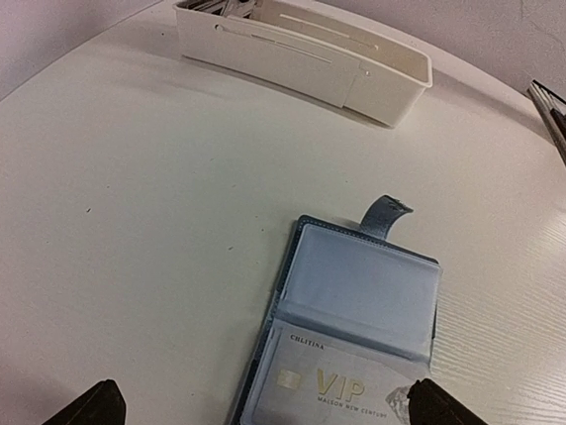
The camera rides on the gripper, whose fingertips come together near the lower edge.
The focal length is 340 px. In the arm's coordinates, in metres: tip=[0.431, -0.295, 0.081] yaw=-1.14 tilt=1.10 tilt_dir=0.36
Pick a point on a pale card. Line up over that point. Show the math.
Pale card: at (338, 396)
Going straight down, the gripper lands at: (245, 423)
Error right in the picture ~ 0.048 m
Error up in the picture ~ 0.013 m
Picture right, in the arm's axes = (cos(yaw), sin(yaw)) = (cos(-1.14), sin(-1.14)) = (0.418, -0.909)
Picture up, in the arm's axes = (-sin(yaw), cos(yaw)) = (0.909, 0.418)
Move = error right * picture right + error up * picture up = 0.048 * (0.418, -0.909) + 0.013 * (0.909, 0.418) = (0.032, -0.038) m
New position = tip + move = (0.431, -0.295) + (0.032, -0.038) = (0.463, -0.333) m
Distance to move = sqrt(0.032**2 + (-0.038)**2) = 0.050 m
Lined up before the move (within 0.02 m)? 0.050 >= 0.02, so no
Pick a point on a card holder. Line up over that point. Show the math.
Card holder: at (363, 287)
Going straight down, the gripper lands at: (245, 423)
Error right in the picture ~ 0.070 m
Error up in the picture ~ 0.079 m
Picture right, in the arm's axes = (cos(yaw), sin(yaw)) = (cos(-1.14), sin(-1.14)) = (0.418, -0.909)
Picture up, in the arm's axes = (-sin(yaw), cos(yaw)) = (0.909, 0.418)
Move = error right * picture right + error up * picture up = 0.070 * (0.418, -0.909) + 0.079 * (0.909, 0.418) = (0.101, -0.031) m
New position = tip + move = (0.431, -0.295) + (0.101, -0.031) = (0.532, -0.326) m
Distance to move = sqrt(0.101**2 + (-0.031)**2) = 0.106 m
Lined up before the move (within 0.02 m)? 0.106 >= 0.02, so no
